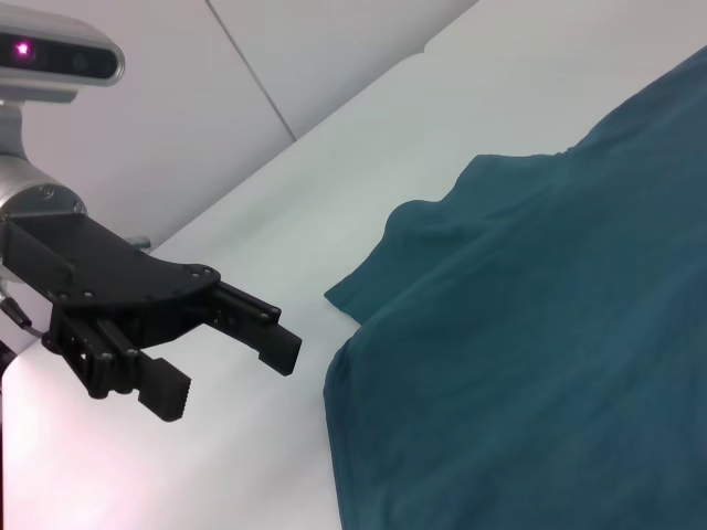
<question>Camera distance of the surface at (449, 30)? (in mm) Roughly is fine. Answer in a sentence.</question>
<answer>The surface at (449, 30) is at a depth of 790 mm.</answer>
<question>Find the depth of the surface at (652, 267). (in mm) Roughly is fine. Answer in a sentence.</question>
<answer>The z-distance from the camera to the surface at (652, 267) is 353 mm.</answer>
<question>How far apart, point to point, are the surface at (282, 398) and the surface at (652, 267)? (in mm) Roughly is fine. Reply in plain English.</question>
<answer>Straight-line distance, the surface at (282, 398) to the surface at (652, 267): 234 mm.</answer>
<question>Estimate the camera's range to the surface at (326, 130). (in mm) Roughly is fine. Answer in a sentence.</question>
<answer>The z-distance from the camera to the surface at (326, 130) is 749 mm.</answer>
<question>Which one is closer up, the surface at (282, 398) or the surface at (414, 31)? Answer in a sentence.</question>
<answer>Between the surface at (282, 398) and the surface at (414, 31), the one closer to the camera is the surface at (282, 398).</answer>
<question>Tell me how far it is between the surface at (306, 437) and the surface at (270, 502). (in mm) Roughly is fine. Answer in a sentence.</question>
<answer>The surface at (306, 437) and the surface at (270, 502) are 42 mm apart.</answer>
<question>Is the surface at (270, 502) less than 200 mm from the camera?</question>
<answer>No</answer>
